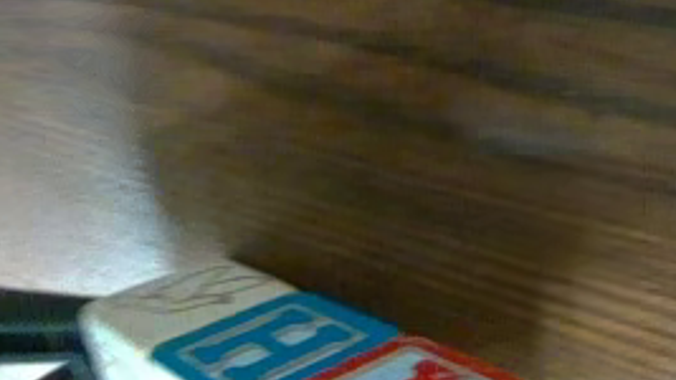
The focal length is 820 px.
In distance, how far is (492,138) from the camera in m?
0.12

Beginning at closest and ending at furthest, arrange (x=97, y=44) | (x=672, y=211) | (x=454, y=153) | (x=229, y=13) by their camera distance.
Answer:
1. (x=672, y=211)
2. (x=454, y=153)
3. (x=229, y=13)
4. (x=97, y=44)

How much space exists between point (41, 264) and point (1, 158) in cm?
3.0

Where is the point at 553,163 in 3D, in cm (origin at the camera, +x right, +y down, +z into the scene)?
(3.0, -0.4, 11.3)

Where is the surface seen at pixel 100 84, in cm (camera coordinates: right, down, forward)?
(-4.9, -2.2, 18.8)

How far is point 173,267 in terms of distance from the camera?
191mm

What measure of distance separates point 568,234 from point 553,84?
0.070ft

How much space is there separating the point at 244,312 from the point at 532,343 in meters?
0.05

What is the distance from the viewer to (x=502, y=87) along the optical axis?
0.377 feet

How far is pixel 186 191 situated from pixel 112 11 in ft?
0.12

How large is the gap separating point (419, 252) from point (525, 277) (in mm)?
21

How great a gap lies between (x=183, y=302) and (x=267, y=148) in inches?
1.25

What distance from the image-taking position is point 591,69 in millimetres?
105

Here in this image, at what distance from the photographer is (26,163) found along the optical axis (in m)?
0.22

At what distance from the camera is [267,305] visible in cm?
14.5

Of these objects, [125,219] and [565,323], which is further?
[125,219]

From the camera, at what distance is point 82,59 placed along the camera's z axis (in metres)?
0.19

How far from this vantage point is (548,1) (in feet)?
0.35

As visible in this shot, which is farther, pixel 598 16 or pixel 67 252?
pixel 67 252

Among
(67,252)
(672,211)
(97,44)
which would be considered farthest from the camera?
(67,252)

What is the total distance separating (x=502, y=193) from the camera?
4.74 inches

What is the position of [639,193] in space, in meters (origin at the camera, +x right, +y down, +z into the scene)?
(0.040, 0.000, 0.104)

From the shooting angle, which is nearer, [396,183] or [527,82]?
[527,82]
